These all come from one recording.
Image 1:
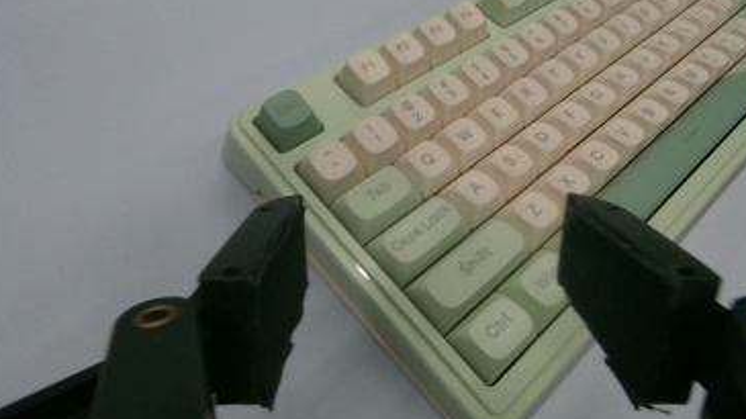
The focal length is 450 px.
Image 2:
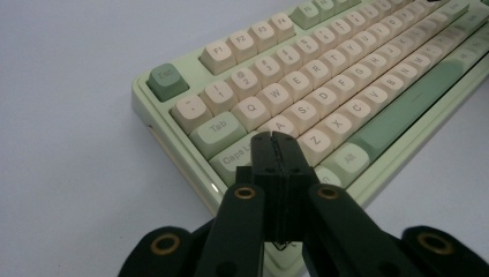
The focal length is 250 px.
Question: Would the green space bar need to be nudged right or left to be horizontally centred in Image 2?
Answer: left

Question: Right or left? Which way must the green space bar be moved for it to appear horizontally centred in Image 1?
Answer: left

